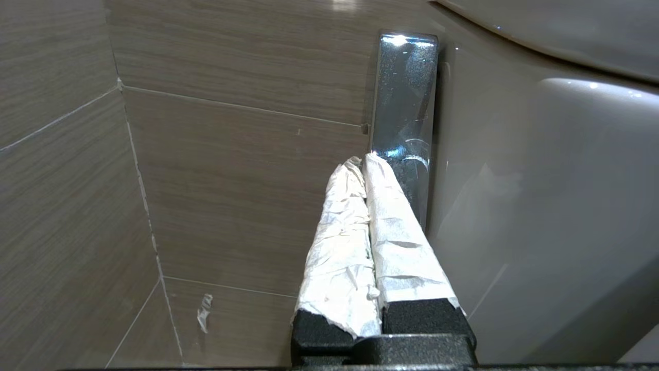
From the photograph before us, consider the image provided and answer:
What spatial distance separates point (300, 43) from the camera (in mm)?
360

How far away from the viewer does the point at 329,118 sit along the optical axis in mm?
400

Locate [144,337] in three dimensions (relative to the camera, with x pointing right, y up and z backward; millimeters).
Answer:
(-305, -241, -542)

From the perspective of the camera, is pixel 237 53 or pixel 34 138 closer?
pixel 34 138

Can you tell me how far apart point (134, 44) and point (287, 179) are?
0.768 ft

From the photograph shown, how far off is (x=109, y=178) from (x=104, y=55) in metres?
0.14

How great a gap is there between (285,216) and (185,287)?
0.25m

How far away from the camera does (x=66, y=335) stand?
369 millimetres

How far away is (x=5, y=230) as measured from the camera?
0.28 m

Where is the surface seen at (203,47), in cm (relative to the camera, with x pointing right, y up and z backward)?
(-14.2, 16.0, -37.0)

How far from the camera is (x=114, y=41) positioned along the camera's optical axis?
37.3 centimetres

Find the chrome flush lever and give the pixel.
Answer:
(406, 103)

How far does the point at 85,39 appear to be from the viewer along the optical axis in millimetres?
341

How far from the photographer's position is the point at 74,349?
386mm

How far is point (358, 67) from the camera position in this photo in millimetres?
367

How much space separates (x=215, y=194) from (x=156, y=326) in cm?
29.0

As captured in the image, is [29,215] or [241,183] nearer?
[29,215]
